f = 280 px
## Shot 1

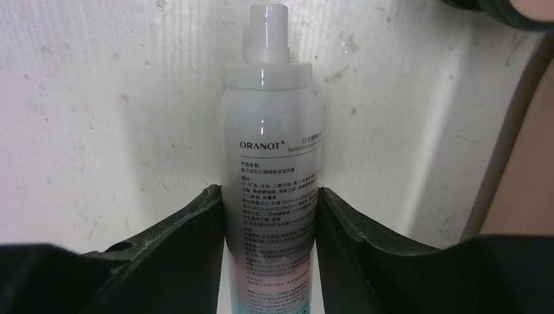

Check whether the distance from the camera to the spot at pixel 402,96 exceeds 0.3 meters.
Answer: Nope
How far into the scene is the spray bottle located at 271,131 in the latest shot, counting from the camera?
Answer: 0.097 meters
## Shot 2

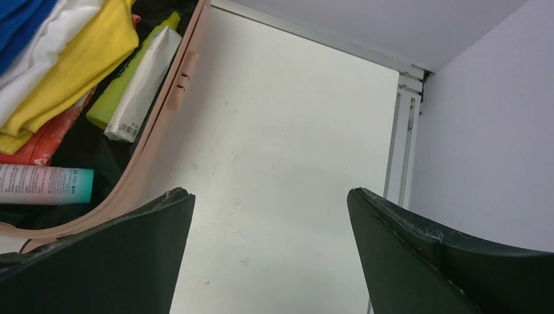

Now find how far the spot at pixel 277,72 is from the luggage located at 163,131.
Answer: 0.226 meters
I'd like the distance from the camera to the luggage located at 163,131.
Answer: 0.325 meters
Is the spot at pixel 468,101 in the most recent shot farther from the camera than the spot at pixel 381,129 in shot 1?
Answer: Yep
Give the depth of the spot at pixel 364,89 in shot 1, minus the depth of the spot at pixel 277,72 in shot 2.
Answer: -0.333 meters
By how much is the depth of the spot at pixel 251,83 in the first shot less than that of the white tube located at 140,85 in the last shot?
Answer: 0.255 meters
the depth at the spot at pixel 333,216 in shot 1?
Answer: 0.100 meters
